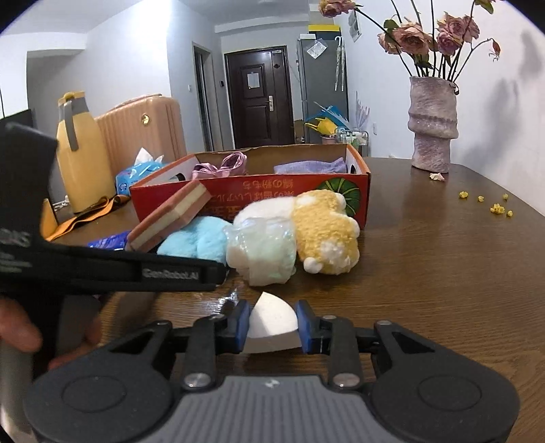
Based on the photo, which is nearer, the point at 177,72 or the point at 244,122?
the point at 177,72

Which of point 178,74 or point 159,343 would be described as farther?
point 178,74

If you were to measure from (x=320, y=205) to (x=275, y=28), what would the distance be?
498.4cm

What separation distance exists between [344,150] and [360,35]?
6.484 feet

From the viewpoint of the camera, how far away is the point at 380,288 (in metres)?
0.206

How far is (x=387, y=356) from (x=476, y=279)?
0.211 metres

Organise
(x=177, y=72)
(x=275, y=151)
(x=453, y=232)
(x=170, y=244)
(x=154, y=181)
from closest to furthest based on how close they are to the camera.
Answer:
(x=170, y=244) → (x=453, y=232) → (x=154, y=181) → (x=275, y=151) → (x=177, y=72)

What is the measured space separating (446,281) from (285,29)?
5037mm

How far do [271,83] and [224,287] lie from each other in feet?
15.791

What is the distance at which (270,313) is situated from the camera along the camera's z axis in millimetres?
135

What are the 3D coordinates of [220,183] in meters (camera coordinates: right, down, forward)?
(-0.064, -0.075, 0.296)

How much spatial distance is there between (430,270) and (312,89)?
9.927 feet

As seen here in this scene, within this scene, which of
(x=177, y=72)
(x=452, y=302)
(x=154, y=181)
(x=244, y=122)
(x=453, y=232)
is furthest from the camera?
(x=244, y=122)

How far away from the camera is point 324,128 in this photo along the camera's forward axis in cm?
244.6

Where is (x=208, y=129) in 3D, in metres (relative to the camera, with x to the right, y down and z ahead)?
(-1.003, -1.793, 3.523)

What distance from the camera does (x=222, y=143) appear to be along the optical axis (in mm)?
4105

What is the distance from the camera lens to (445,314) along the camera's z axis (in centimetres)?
16.8

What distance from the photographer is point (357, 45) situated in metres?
1.667

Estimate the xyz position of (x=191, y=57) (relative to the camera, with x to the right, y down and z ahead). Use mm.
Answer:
(-1126, -2596, 2637)

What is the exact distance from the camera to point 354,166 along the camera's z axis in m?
0.360

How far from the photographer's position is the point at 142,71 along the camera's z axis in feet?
6.976

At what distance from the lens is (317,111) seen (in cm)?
269.7

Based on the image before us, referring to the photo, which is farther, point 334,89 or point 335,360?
point 334,89
